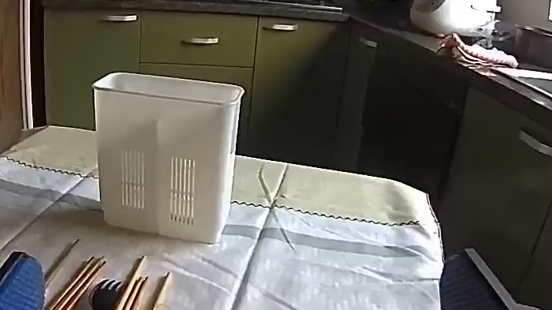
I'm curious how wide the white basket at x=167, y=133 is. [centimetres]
Something like 13.9 cm.
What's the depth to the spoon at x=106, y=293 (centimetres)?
Approximately 39.9 cm.
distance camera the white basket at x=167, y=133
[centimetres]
46.1 cm or so.
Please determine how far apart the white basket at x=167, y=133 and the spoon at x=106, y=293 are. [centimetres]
Around 16.1 cm.
